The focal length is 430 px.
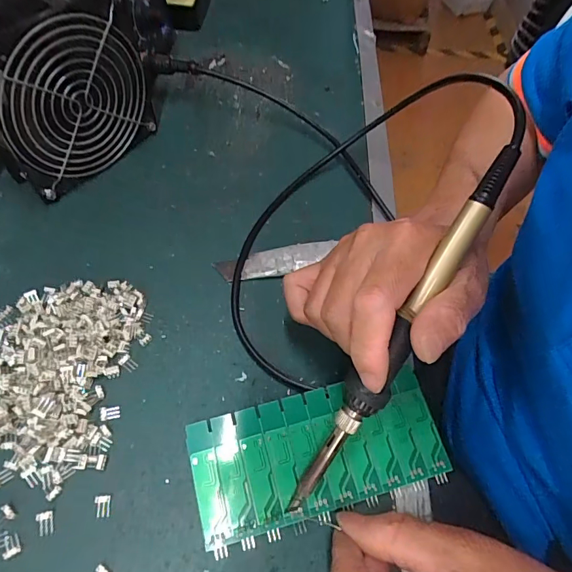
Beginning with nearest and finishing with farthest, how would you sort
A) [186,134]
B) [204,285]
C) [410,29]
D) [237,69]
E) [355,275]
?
[355,275] < [204,285] < [186,134] < [237,69] < [410,29]

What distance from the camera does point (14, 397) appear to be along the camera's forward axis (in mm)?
247

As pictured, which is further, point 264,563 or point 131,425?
point 131,425

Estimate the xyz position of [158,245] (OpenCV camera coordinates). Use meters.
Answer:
(-0.096, -0.030, 0.321)

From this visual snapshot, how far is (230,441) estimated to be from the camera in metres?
0.24

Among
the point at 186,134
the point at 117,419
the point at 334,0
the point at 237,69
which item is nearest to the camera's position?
the point at 117,419

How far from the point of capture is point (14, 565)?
212 millimetres

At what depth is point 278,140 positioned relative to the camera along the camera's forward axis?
390 mm

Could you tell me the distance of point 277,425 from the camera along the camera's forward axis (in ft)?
0.80

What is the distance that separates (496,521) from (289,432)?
0.693 feet

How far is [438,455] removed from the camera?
0.800 ft

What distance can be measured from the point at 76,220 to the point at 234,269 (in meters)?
0.13

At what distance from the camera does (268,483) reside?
0.23 metres

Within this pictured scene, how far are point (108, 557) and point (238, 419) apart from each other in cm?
9.3

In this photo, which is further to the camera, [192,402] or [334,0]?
[334,0]

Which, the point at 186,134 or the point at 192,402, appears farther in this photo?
the point at 186,134

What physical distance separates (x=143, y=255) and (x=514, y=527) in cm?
34.0

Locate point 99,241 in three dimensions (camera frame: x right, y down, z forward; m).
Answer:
(-0.139, -0.033, 0.318)

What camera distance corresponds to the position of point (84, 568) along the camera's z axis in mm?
214

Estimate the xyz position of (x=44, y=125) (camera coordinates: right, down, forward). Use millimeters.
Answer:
(-165, -109, 292)

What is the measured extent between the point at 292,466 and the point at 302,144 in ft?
0.89

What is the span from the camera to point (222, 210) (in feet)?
1.11

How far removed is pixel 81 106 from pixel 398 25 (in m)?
1.88
